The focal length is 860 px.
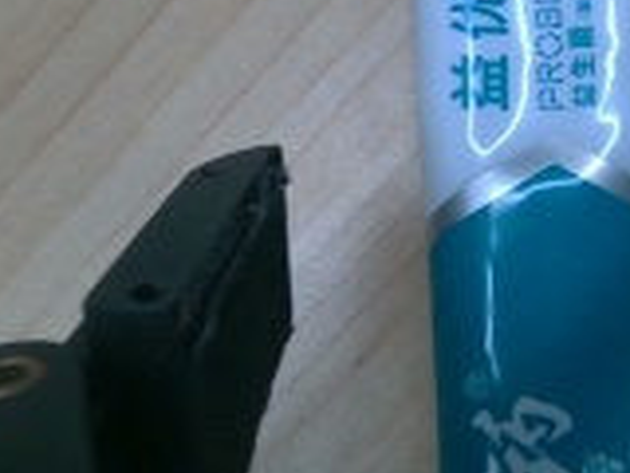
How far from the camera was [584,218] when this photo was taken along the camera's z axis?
111 mm

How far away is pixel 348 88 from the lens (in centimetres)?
13.9

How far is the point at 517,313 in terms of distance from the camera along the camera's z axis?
0.365ft

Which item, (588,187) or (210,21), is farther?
(210,21)

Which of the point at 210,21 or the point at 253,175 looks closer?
the point at 253,175

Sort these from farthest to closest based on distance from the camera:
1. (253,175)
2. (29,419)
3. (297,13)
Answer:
1. (297,13)
2. (253,175)
3. (29,419)

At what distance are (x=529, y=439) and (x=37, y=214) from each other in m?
0.090

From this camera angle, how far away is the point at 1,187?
15.4 cm

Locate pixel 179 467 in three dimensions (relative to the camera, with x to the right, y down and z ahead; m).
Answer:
(-0.011, 0.019, 0.075)

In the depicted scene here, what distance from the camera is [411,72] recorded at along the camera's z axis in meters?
0.136

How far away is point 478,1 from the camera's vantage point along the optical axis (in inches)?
4.63

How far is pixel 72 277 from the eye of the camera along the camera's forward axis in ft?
0.495

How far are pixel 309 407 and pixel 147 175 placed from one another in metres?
0.047

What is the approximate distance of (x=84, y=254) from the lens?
15.0cm

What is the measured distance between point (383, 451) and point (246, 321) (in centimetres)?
6.0

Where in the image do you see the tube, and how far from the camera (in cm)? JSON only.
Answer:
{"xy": [553, 80], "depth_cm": 11.5}

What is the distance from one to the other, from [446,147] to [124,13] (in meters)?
0.064

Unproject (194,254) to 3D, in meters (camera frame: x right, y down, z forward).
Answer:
(-0.010, 0.001, 0.078)
